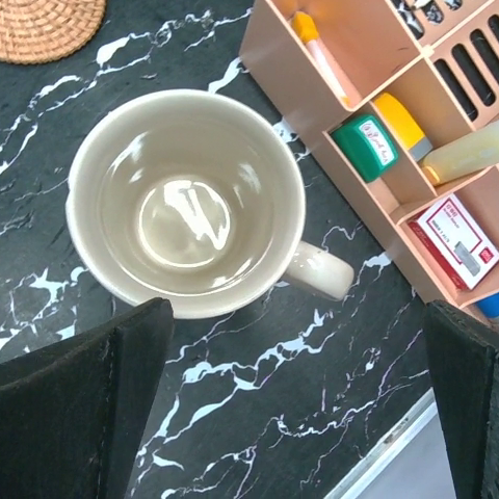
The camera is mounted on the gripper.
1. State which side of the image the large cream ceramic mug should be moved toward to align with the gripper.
right
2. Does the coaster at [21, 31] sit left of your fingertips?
yes
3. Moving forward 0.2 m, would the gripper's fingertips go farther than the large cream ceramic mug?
yes
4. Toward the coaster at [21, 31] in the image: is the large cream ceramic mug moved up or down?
up
